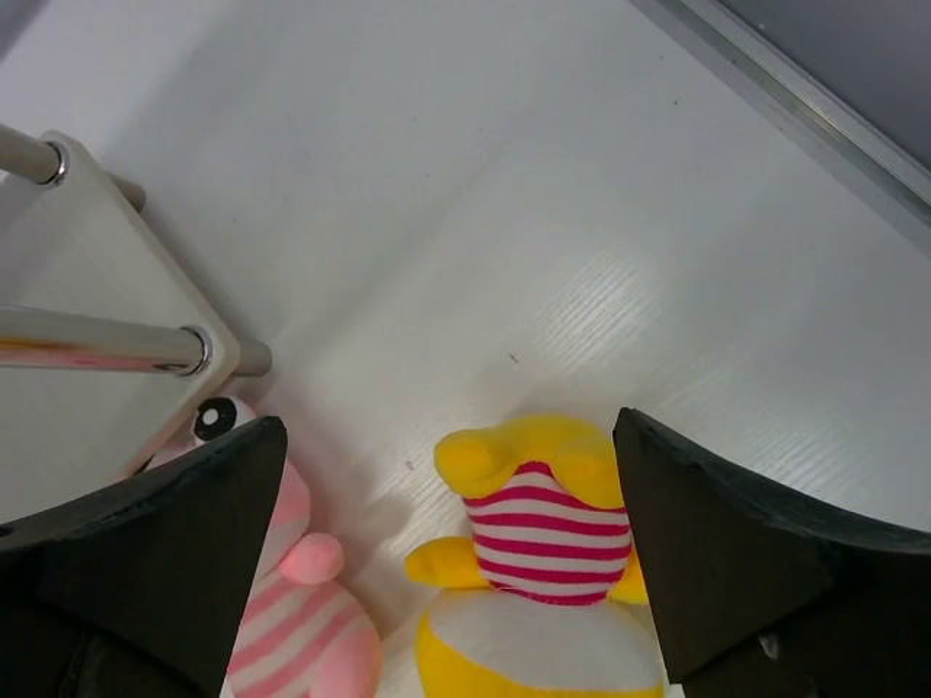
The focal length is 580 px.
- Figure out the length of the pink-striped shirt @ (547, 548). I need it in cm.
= 7.6
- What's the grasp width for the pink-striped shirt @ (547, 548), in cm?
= 5.3
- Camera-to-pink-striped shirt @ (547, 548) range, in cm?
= 26.1
